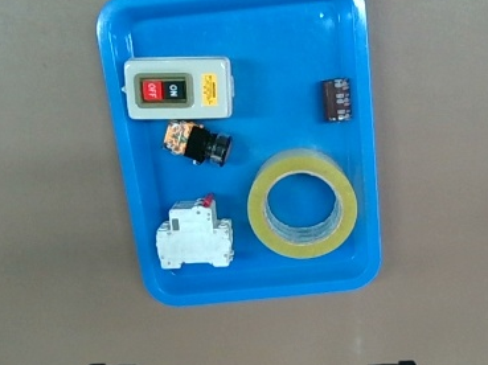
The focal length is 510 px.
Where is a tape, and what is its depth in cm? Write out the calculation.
Location: (314, 241)
Opposite edges: (247, 204), (356, 204)
Span in the image = 356 − 247 = 109 px
Actual span ≈ 11.1 cm
Depth = focal length × actual span / span in the image = 510 × 11.1 / 109 = 51.9 cm
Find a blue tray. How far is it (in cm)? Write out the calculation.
Location: (290, 32)
Opposite edges: (120, 154), (373, 127)
Span in the image = √((373 − 120)² + (154 − 127)²) = 254 px
Actual span ≈ 26.4 cm
Depth = focal length × actual span / span in the image = 510 × 26.4 / 254 = 53.0 cm
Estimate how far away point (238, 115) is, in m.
0.550
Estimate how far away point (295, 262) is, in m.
0.592
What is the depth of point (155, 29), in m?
0.526
